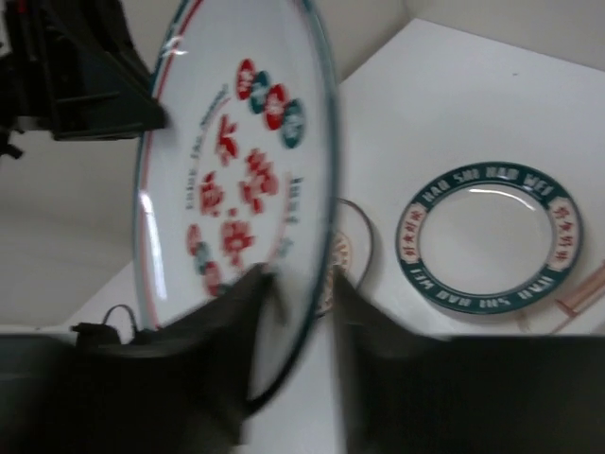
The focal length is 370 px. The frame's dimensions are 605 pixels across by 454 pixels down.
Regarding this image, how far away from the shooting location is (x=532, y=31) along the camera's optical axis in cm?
52.5

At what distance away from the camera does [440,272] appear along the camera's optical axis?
448 mm

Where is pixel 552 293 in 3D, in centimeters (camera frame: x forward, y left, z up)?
(37.7, -24.8, -7.1)

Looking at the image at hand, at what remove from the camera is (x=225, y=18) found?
16.5 centimetres

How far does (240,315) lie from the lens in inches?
3.60

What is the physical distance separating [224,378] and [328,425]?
0.406 meters

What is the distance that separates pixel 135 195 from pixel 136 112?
56 mm

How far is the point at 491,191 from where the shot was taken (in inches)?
18.34

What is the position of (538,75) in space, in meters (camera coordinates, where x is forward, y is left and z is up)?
(0.520, -0.322, 0.211)

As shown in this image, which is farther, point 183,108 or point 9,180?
point 9,180

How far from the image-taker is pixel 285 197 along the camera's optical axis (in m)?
0.138

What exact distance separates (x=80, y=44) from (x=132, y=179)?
50.6 cm

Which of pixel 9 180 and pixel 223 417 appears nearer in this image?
pixel 223 417

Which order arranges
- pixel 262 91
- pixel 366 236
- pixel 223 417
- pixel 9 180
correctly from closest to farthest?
pixel 223 417, pixel 262 91, pixel 366 236, pixel 9 180

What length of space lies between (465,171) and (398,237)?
0.123 meters

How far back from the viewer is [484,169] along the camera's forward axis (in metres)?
0.469

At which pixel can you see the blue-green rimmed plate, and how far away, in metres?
[487,237], 0.440 metres

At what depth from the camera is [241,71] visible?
16.4cm
